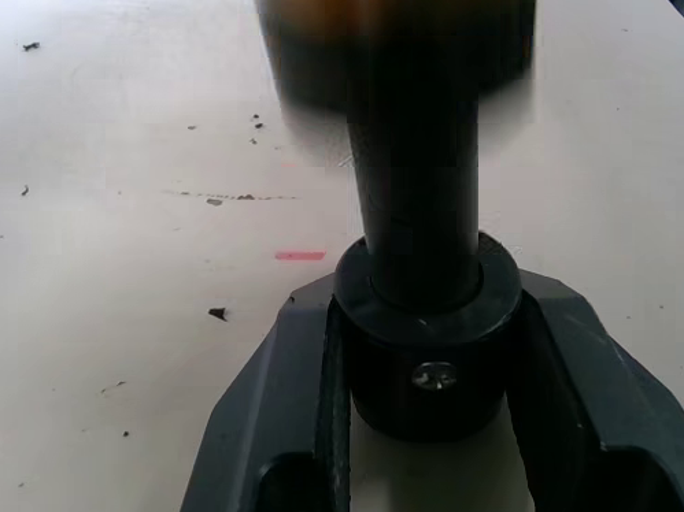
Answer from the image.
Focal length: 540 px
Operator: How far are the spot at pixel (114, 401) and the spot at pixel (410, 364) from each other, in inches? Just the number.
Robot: 2.5
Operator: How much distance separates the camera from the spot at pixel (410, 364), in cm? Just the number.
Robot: 7.5
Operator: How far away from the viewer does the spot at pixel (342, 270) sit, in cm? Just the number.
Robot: 8.3
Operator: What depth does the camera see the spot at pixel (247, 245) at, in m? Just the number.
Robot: 0.133
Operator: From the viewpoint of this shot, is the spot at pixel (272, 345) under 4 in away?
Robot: Yes.
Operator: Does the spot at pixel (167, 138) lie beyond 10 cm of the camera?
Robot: Yes.
